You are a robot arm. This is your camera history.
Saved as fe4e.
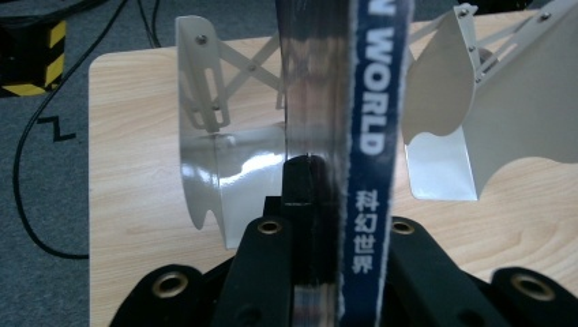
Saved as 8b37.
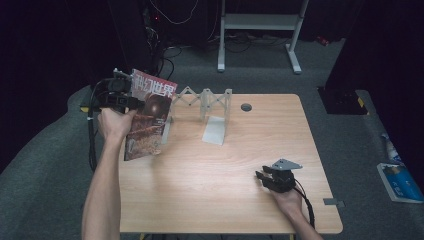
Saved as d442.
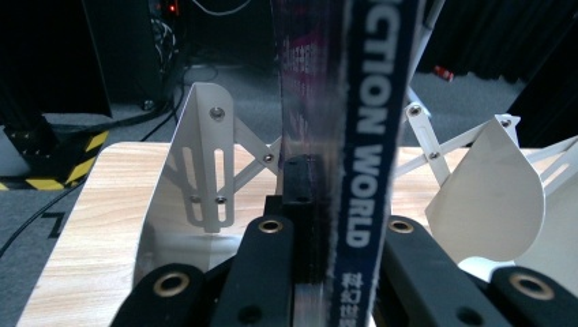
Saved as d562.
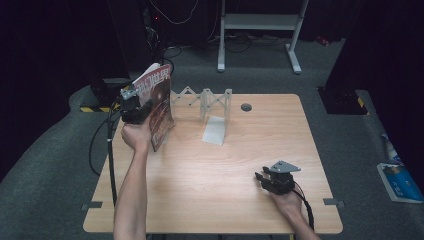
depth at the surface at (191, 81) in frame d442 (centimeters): 166.3
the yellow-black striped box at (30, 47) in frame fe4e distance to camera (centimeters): 107.1
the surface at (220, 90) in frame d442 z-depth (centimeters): 18.7
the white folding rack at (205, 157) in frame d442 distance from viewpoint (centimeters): 22.0
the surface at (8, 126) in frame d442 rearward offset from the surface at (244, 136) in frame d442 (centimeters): 79.6
